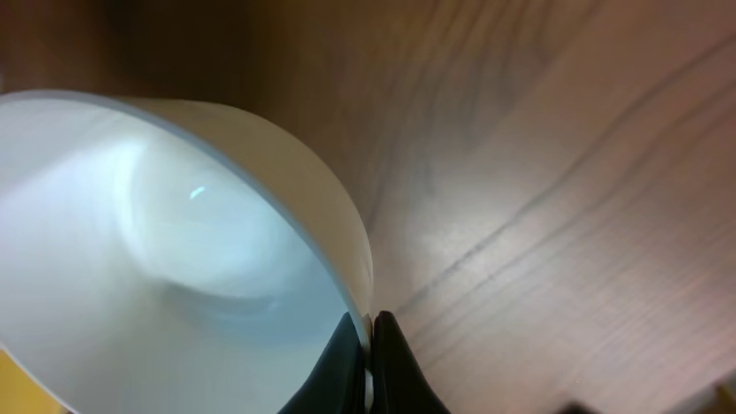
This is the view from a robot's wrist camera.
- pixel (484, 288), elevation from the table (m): 0.00
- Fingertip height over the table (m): 0.12
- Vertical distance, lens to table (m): 0.18
